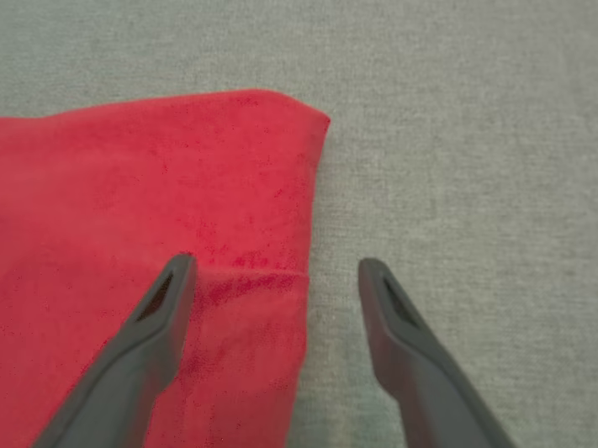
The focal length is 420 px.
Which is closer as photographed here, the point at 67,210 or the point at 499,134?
the point at 67,210

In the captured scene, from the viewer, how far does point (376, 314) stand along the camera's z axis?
0.292 feet

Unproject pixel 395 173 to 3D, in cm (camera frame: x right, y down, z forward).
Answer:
(3.8, -2.0, 16.4)

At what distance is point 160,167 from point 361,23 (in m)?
0.131

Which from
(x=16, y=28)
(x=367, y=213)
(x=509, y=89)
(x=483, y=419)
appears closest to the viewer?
(x=483, y=419)

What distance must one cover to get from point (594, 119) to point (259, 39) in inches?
6.02

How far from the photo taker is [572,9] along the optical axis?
0.205 m

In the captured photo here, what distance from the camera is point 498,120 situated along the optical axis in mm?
174

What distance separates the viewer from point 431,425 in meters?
0.065

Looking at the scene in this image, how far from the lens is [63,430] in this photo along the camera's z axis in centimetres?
5.8

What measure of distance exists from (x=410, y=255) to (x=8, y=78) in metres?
0.224

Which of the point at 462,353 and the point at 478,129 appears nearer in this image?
the point at 462,353

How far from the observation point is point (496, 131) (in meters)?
0.171

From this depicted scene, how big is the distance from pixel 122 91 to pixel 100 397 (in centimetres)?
17.3

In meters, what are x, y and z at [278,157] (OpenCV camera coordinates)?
(-0.007, -0.023, 0.141)

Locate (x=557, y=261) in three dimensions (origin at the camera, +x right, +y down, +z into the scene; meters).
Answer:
(0.089, 0.013, 0.145)

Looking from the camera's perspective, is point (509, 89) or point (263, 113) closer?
point (263, 113)

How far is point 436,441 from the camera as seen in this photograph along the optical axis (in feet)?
0.207

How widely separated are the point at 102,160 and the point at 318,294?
0.088 metres

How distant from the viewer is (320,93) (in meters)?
0.187

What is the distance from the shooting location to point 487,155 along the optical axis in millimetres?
166

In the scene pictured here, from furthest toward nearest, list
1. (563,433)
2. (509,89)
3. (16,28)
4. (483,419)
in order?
(16,28) > (509,89) > (563,433) > (483,419)
